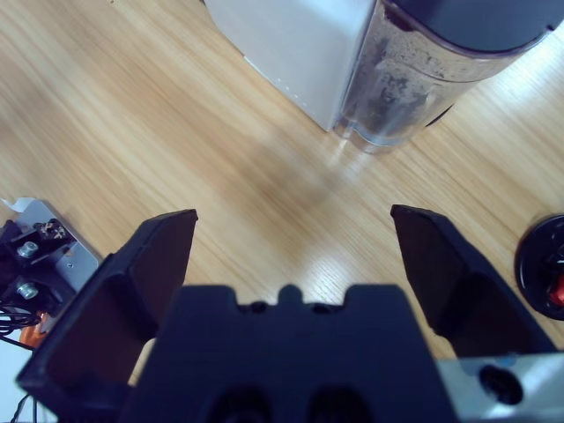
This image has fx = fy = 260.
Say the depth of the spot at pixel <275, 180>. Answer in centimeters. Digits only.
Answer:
28.2
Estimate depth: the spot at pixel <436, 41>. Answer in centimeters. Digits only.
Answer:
11.5
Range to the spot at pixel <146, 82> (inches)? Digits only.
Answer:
11.4
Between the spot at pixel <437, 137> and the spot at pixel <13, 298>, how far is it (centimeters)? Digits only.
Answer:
45.7
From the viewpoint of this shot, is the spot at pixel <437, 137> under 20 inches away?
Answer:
Yes.
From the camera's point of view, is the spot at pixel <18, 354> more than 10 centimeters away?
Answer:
Yes.
